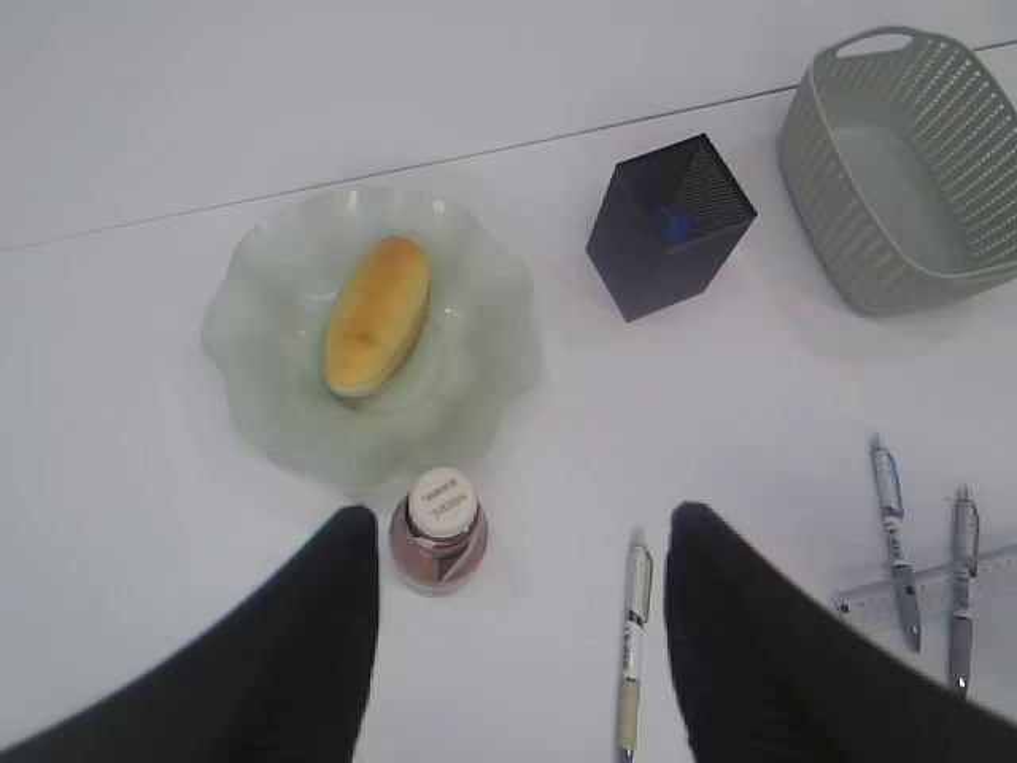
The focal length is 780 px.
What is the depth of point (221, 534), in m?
0.506
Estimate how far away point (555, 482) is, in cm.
54.1
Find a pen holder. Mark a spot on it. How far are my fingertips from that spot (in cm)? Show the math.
Where the fingertips would meet: pixel (523, 562), depth ≈ 12.0 cm
Pen holder: pixel (676, 213), depth ≈ 58.0 cm
Ahead = object depth − fingertip depth = 58.0 − 12.0 = 46.0 cm
Right of the fingertips ≈ 12.1 cm
Down from the fingertips ≈ -13.7 cm
Total distance = √(ahead² + right² + down²) = √(46.0² + 12.1² + (-13.7)²) = 49.5 cm
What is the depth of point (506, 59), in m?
0.681
